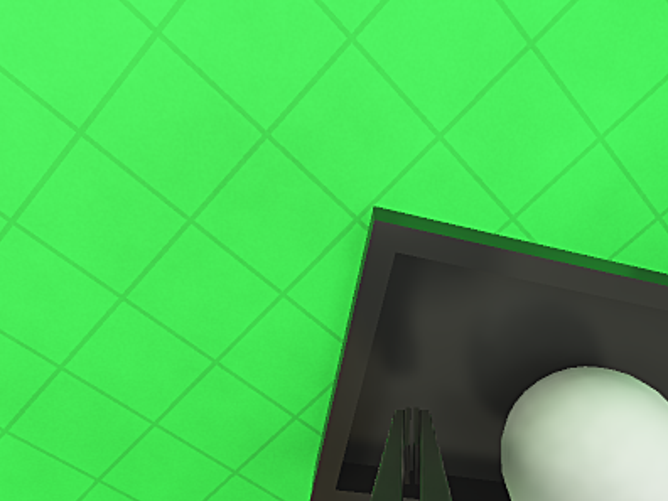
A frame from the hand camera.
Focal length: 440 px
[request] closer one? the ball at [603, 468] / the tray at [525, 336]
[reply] The ball is closest.
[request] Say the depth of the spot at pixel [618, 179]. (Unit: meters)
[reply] Estimated at 0.101 m.
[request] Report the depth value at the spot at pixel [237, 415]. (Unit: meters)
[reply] Maybe 0.131 m.
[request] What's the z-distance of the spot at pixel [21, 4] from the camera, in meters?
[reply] Estimated at 0.103 m.
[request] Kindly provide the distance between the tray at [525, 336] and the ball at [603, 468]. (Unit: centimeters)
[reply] Just about 4.0 cm.
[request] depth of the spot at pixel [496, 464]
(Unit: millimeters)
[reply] Approximately 128 mm.
